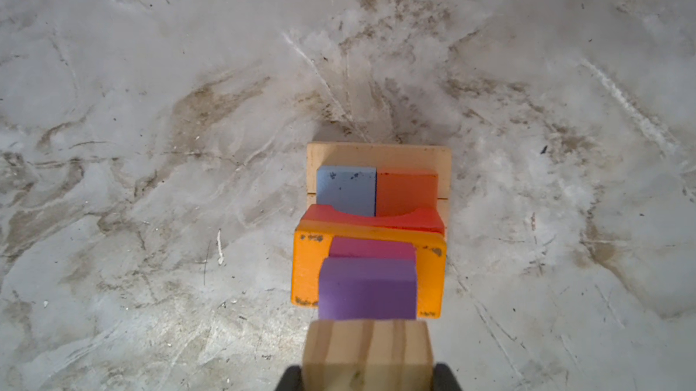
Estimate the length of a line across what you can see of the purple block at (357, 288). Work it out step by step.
Actual size ≈ 2.9 cm
Opposite edges: (319, 288), (417, 288)
Size in the image = 417 − 319 = 98 px
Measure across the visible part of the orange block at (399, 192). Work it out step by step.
Actual size ≈ 2.9 cm
Opposite edges: (376, 192), (437, 192)
Size in the image = 437 − 376 = 61 px
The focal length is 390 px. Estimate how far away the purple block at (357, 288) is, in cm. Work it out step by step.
Depth = focal length × actual size ÷ size in the image = 390 × 2.9 ÷ 98 = 11.5 cm
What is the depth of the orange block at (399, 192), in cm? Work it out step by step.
Depth = focal length × actual size ÷ size in the image = 390 × 2.9 ÷ 61 = 18.5 cm
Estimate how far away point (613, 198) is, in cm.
21.7
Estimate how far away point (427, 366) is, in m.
0.09
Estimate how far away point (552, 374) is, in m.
0.23
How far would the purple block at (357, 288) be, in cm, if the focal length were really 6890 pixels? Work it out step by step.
Depth = focal length × actual size ÷ size in the image = 6890 × 2.9 ÷ 98 = 203.9 cm
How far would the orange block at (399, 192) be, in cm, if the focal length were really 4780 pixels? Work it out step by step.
Depth = focal length × actual size ÷ size in the image = 4780 × 2.9 ÷ 61 = 227.2 cm
